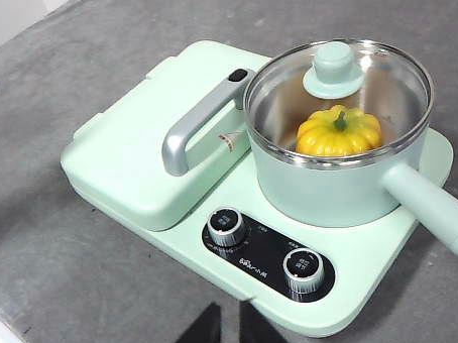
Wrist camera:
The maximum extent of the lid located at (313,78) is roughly 6 inches.
